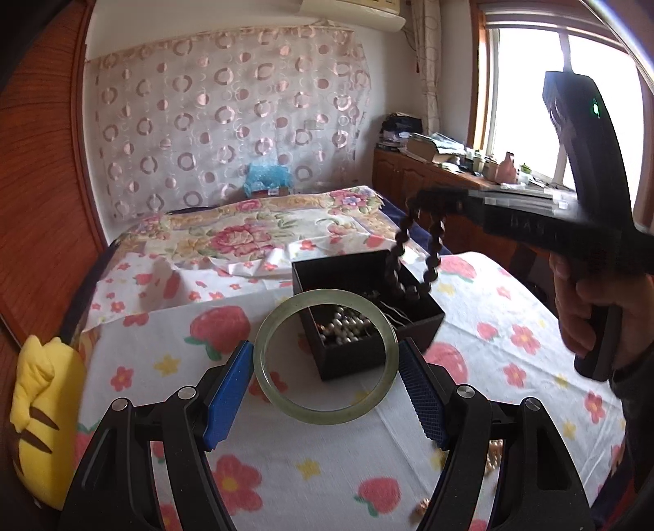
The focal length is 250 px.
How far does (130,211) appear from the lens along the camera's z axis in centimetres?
153.2

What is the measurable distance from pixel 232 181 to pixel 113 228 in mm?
1141

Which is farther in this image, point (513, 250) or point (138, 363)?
point (513, 250)

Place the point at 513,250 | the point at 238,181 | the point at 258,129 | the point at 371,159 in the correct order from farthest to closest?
1. the point at 371,159
2. the point at 238,181
3. the point at 258,129
4. the point at 513,250

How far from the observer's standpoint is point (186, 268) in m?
0.815

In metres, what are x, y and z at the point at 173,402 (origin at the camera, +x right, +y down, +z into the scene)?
(-0.049, 0.040, 0.063)

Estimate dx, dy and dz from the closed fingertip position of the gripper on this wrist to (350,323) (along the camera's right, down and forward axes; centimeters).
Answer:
(2.6, 1.3, 13.3)

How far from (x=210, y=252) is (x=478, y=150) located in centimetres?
190.2

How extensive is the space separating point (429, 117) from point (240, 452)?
227.5cm

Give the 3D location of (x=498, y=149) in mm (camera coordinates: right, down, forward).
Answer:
(1337, -995, 1422)

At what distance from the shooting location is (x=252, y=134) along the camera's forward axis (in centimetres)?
165.0

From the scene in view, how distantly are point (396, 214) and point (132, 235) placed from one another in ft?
4.373

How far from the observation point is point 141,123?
120.2 cm

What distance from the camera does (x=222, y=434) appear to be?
0.067m

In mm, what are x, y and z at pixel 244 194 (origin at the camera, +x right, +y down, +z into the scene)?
(-670, -678, 1895)

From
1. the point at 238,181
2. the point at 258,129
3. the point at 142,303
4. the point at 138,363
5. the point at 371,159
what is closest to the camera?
the point at 138,363

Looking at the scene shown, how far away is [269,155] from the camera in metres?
1.811

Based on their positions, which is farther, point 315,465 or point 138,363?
point 138,363

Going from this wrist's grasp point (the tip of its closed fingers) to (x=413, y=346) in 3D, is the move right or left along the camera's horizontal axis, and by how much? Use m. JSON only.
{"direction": "right", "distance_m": 0.039}

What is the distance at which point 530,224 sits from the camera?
0.086 metres

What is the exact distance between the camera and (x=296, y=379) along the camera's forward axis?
227 millimetres

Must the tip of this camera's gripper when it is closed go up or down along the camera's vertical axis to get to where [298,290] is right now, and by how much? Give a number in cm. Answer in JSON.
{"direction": "up", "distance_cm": 2.2}

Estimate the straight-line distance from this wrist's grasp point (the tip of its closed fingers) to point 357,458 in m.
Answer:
0.120

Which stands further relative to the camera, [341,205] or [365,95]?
[365,95]

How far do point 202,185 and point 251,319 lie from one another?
1844 millimetres

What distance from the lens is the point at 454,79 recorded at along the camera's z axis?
53.14 inches

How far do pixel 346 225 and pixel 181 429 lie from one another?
1134mm
